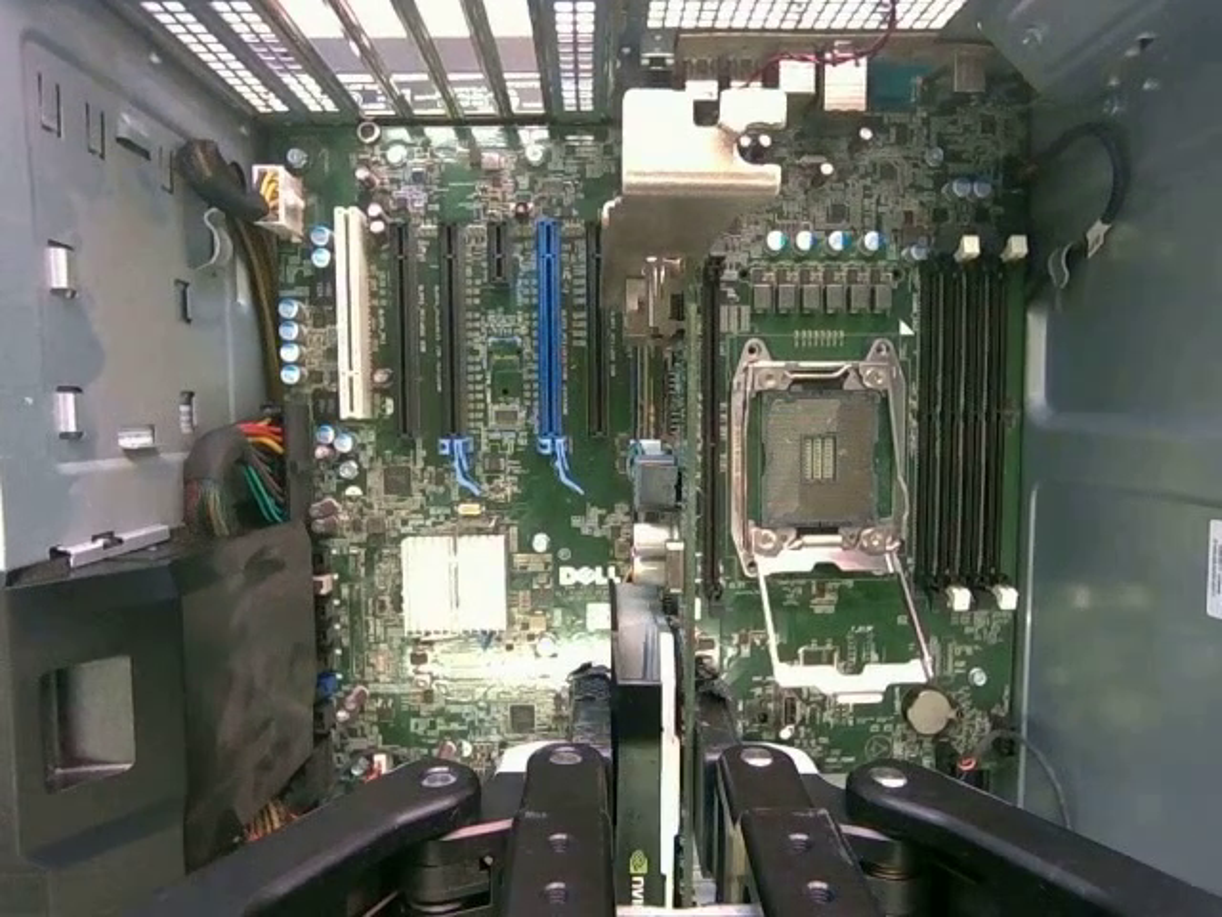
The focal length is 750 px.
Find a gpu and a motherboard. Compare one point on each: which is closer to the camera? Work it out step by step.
Gpu: pixel (638, 700), depth ~ 13.3 cm
Motherboard: pixel (497, 574), depth ~ 32.3 cm
Compare the depths: 13.3 < 32.3
Closer to the camera: gpu
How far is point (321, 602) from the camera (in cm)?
32.6
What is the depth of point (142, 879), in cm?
20.6
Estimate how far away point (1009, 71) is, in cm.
31.2
